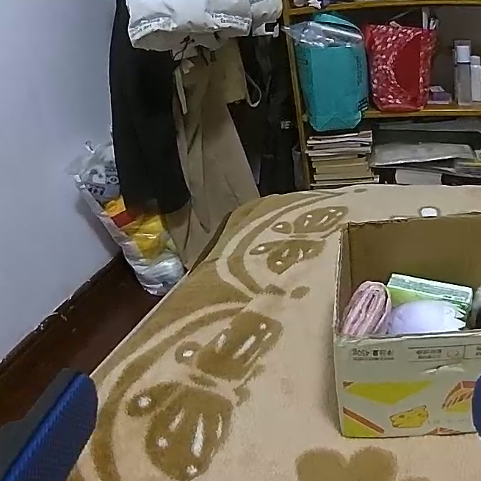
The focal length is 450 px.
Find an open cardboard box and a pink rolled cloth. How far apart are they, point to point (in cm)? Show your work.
Open cardboard box: at (423, 376), depth ≈ 27.8 cm
Pink rolled cloth: at (366, 308), depth ≈ 27.7 cm
Gap across the image ≈ 6.2 cm
Depth gap = 27.8 − 27.7 = 0.1 cm
Straight-line distance = √(gap across the image² + depth gap²) = √(6.2² + 0.1²) = 6.2 cm
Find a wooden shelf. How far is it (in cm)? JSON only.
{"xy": [463, 111], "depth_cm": 120.8}
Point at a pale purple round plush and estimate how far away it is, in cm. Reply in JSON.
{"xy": [424, 319], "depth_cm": 30.5}
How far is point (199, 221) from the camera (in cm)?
134.8
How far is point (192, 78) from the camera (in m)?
1.161
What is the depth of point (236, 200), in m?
1.355
